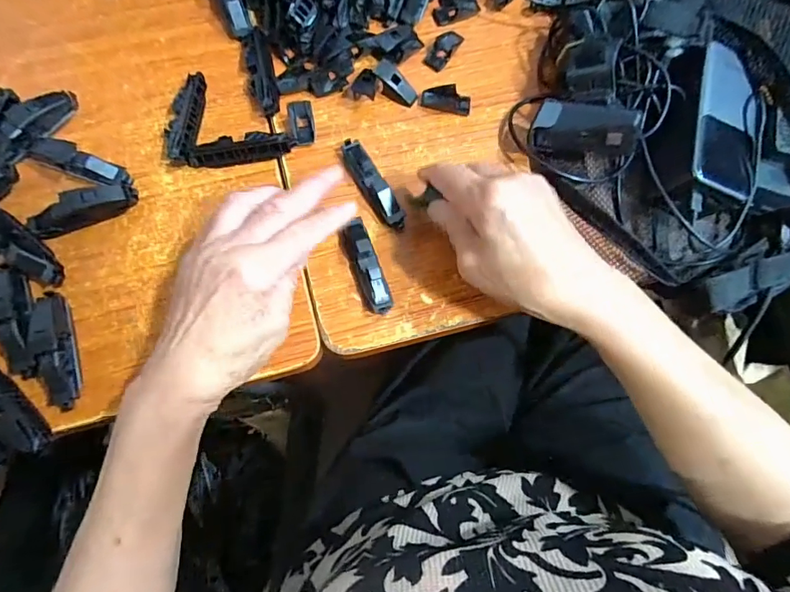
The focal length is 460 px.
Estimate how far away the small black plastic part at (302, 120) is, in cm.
37.3
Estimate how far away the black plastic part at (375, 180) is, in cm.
36.1
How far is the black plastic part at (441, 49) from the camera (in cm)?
40.2
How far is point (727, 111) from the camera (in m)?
0.342
